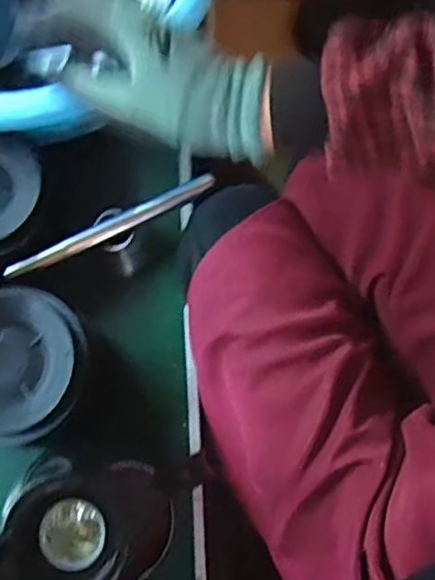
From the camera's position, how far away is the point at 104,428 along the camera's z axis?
56.9 cm

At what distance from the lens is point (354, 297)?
1.811 ft

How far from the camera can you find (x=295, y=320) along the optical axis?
0.52 m

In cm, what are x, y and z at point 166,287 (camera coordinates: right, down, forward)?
(-5.0, -0.1, 61.1)

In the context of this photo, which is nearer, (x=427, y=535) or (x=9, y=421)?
(x=427, y=535)

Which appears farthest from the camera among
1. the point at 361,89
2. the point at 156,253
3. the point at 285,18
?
the point at 285,18

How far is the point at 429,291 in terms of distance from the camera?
20.58 inches

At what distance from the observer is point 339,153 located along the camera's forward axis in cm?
37.2

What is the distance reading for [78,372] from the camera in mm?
486

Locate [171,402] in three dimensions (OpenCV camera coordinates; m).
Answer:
(-0.044, 0.109, 0.594)

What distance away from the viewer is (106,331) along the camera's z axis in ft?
1.94

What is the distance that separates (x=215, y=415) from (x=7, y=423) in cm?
18.3

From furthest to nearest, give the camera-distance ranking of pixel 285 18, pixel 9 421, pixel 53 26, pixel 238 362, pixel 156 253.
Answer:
pixel 285 18
pixel 156 253
pixel 238 362
pixel 9 421
pixel 53 26

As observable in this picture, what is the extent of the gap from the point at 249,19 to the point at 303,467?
884mm

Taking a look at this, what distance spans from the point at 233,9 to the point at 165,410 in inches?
31.65

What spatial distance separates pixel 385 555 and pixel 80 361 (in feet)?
0.89

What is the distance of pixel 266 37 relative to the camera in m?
1.15

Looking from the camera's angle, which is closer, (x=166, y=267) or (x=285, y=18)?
(x=166, y=267)

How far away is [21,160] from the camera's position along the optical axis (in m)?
0.53

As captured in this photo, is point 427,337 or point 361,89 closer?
point 361,89

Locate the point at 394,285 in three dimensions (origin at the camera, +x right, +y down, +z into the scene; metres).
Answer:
(0.151, -0.003, 0.531)

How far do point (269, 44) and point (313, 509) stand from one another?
91.6 centimetres

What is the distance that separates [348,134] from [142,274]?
29.3cm
